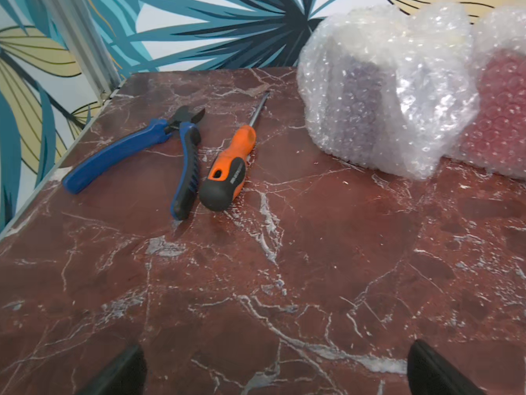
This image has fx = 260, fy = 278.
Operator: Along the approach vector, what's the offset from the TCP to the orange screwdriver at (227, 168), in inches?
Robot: 5.5 inches
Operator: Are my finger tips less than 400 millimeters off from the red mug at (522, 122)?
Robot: yes
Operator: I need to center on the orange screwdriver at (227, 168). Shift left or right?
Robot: left
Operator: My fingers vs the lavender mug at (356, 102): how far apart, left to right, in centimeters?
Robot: right: 5.8 centimeters
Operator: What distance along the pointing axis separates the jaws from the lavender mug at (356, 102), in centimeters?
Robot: 13.6 centimeters
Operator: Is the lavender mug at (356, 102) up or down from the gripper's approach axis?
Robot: up
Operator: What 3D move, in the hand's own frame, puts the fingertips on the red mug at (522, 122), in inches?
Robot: right: 7.2 inches; up: 2.0 inches; forward: 5.3 inches
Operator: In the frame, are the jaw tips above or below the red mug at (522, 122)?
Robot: below
